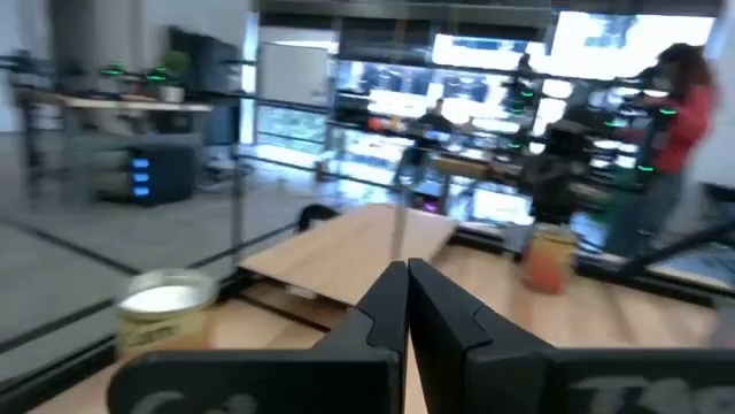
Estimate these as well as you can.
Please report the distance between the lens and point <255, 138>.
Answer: ~4.67 metres
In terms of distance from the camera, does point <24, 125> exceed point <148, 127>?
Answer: no
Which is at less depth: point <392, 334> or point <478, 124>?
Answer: point <392, 334>
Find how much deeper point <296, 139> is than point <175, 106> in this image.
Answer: ~1.24 metres
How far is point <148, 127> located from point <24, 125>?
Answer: ~0.94 metres
